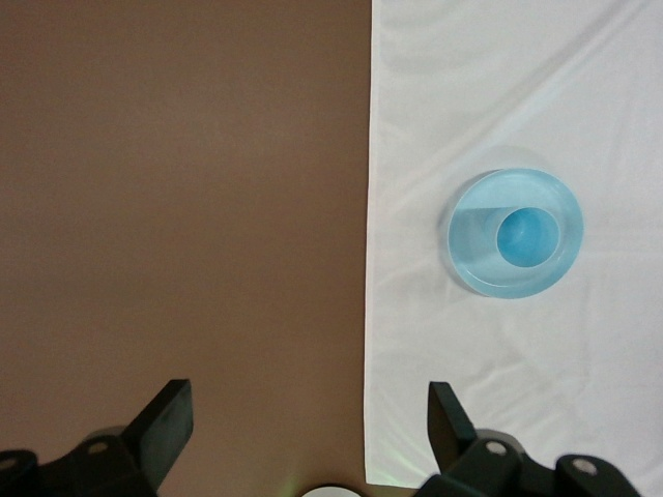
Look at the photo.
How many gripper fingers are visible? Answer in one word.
Two
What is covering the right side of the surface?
A white cloth
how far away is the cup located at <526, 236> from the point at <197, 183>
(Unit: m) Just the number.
0.462
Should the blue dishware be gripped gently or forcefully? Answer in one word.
Gently
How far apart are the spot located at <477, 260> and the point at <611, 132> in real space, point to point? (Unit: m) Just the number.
0.243
